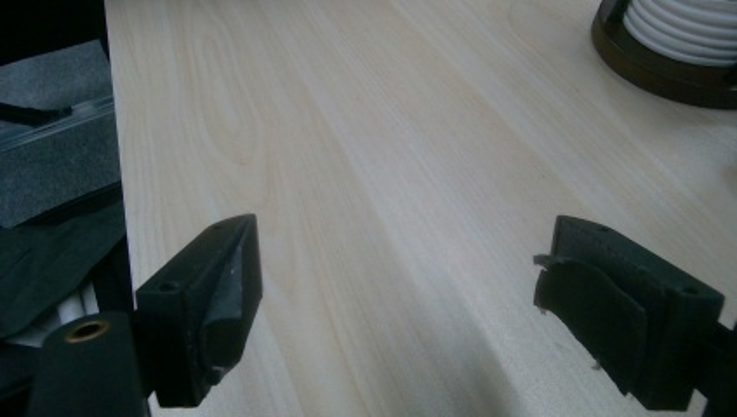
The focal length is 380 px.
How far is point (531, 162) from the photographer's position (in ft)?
0.583

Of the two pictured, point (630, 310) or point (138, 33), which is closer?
point (630, 310)

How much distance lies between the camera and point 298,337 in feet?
0.471

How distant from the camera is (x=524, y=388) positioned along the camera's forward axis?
0.127 m

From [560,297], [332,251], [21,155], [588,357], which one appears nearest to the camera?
[560,297]

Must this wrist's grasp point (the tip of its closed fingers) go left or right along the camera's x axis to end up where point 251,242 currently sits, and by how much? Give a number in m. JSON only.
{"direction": "left", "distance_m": 0.037}

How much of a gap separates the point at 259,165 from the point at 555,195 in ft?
0.463

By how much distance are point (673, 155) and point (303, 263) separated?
0.175 metres

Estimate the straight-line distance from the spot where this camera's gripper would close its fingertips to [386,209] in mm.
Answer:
59

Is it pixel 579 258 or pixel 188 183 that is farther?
pixel 188 183

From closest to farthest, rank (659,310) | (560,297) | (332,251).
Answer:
1. (659,310)
2. (560,297)
3. (332,251)

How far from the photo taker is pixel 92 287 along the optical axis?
27.1 centimetres

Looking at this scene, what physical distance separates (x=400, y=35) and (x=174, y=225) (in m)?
0.175

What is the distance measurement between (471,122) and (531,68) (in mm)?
55

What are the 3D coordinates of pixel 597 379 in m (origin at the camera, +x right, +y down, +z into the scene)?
(0.077, 0.058, 0.126)

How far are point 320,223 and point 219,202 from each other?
5.2 centimetres

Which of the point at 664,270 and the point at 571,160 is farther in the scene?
the point at 571,160

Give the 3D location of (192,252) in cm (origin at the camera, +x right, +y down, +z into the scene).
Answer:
(-3.6, 0.9, 7.6)

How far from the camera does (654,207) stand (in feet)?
0.522

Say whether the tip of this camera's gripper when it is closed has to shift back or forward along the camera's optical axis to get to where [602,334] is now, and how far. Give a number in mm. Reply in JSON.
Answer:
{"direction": "back", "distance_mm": 37}

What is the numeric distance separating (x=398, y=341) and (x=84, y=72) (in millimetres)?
1566

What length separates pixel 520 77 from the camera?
0.209 metres

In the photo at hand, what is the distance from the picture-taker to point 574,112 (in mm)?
192

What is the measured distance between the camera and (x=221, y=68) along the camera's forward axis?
0.239 metres

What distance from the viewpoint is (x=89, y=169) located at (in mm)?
1030

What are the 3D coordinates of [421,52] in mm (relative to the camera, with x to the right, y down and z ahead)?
(33, -94, 229)

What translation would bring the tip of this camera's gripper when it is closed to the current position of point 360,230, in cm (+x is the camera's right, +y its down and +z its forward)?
(-1.2, 0.3, 5.4)
